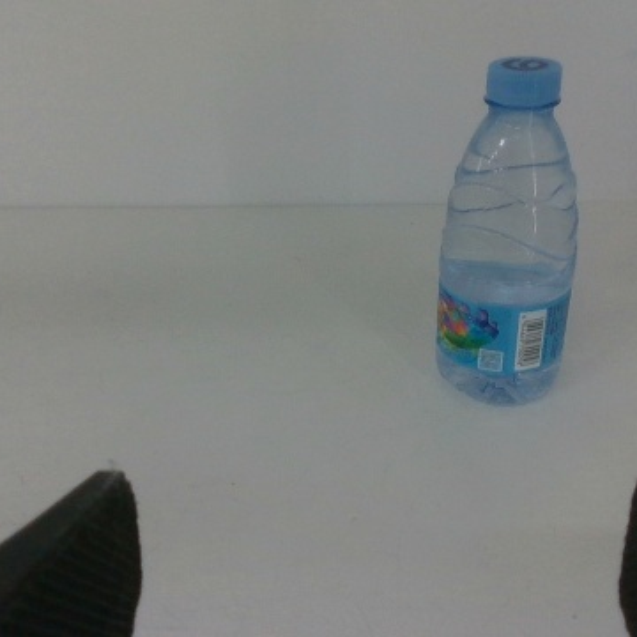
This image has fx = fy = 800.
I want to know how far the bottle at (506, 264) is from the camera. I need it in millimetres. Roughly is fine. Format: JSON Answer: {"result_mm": 361}
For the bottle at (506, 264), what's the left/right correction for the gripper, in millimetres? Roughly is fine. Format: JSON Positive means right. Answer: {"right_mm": 69}
